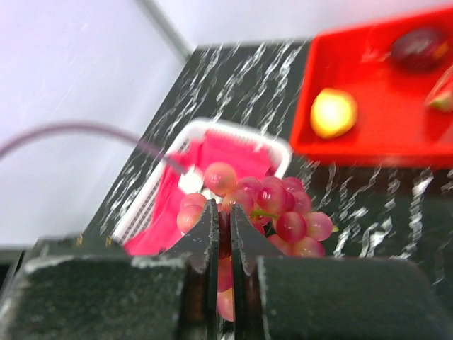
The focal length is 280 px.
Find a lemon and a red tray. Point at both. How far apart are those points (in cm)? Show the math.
Lemon: pixel (334, 108), depth ≈ 49.6 cm
Red tray: pixel (397, 132), depth ≈ 48.6 cm
Difference across the image ≈ 11.8 cm
Depth difference = 49.6 - 48.6 = 1.0 cm
Total distance = √(difference across the image² + depth difference²) = √(11.8² + 1.0²) = 11.8 cm
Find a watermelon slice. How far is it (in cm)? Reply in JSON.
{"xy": [439, 99], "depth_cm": 44.1}
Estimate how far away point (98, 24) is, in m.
0.745
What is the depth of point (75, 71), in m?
0.727
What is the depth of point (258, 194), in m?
0.166
